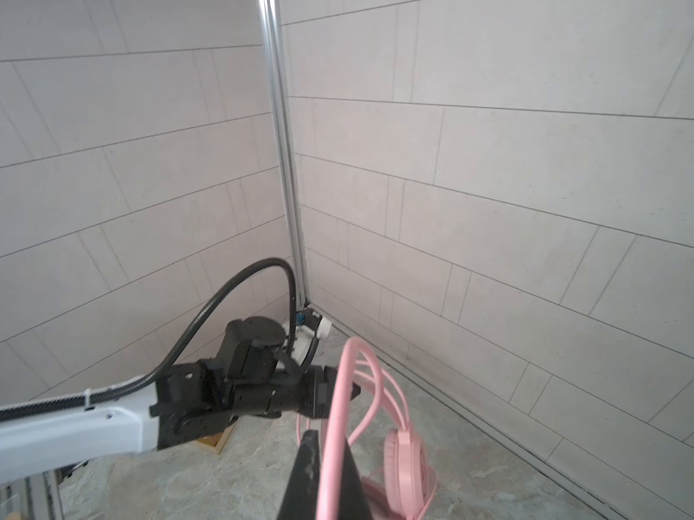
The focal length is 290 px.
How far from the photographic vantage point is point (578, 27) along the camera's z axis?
362 millimetres

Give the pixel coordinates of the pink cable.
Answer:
[329, 433]

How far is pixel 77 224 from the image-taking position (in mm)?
506

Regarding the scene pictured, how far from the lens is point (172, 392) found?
30.2cm

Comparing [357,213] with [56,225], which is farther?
[357,213]

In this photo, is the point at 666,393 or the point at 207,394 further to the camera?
the point at 666,393

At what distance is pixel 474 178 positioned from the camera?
1.639 ft

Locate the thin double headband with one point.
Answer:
(374,370)

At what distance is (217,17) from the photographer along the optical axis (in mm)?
582

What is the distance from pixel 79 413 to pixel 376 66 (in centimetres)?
61.1

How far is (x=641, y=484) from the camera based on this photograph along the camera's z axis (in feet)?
1.664

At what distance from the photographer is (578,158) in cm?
40.5

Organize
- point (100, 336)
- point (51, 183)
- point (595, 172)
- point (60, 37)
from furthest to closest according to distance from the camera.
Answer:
point (100, 336) → point (51, 183) → point (60, 37) → point (595, 172)

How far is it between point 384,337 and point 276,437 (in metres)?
0.369

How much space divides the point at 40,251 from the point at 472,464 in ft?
2.951

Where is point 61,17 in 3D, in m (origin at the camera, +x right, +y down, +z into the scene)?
(-0.430, -0.343, 0.431)

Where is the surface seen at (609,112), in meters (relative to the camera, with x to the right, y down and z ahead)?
(0.295, -0.156, 0.372)

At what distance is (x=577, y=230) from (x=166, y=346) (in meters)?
0.859

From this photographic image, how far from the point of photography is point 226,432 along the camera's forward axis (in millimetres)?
615
